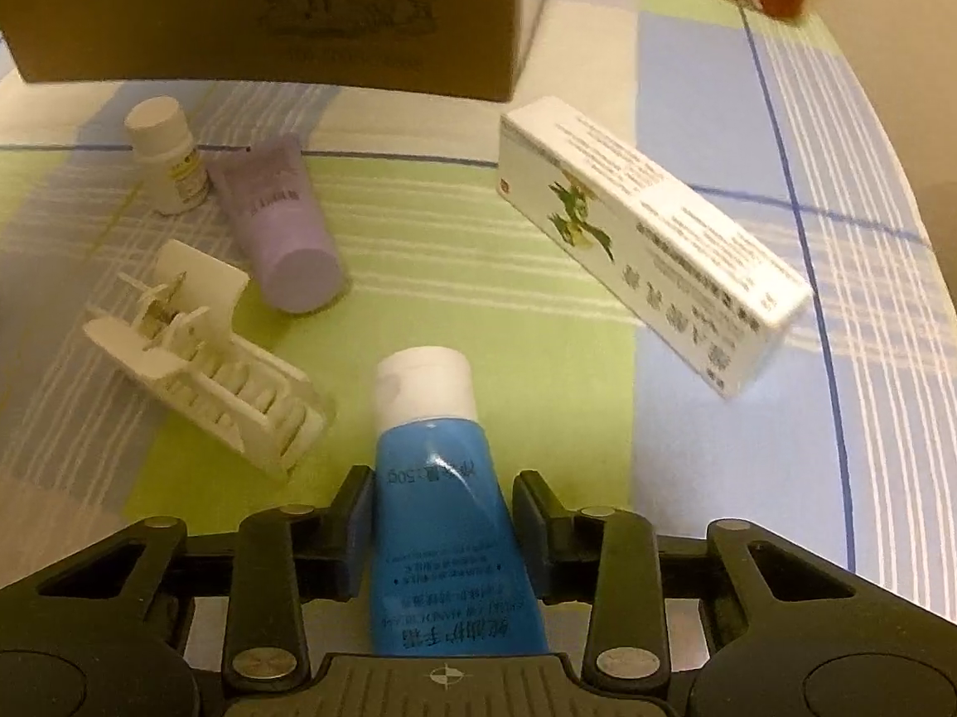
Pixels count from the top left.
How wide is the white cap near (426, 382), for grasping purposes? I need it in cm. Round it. 2cm
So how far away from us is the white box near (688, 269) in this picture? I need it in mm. 178mm
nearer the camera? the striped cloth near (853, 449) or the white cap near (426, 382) the white cap
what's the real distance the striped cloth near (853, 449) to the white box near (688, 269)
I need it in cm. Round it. 9cm
